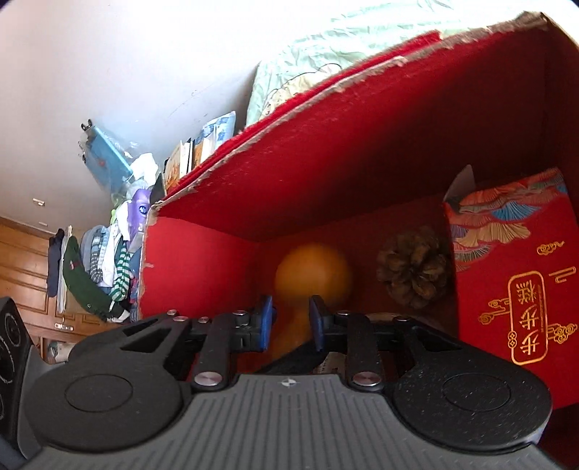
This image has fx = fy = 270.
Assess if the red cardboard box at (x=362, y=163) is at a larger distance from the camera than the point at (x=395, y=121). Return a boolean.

true

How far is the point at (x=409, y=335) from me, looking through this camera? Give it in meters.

Its depth is about 0.07 meters.

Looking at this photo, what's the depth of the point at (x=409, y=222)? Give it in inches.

8 inches, roughly.

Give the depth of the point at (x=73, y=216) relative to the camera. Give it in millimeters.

The depth is 1214 millimeters.

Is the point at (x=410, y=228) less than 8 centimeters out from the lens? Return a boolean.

false

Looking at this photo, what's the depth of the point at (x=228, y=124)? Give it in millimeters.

Somewhere near 502 millimeters.

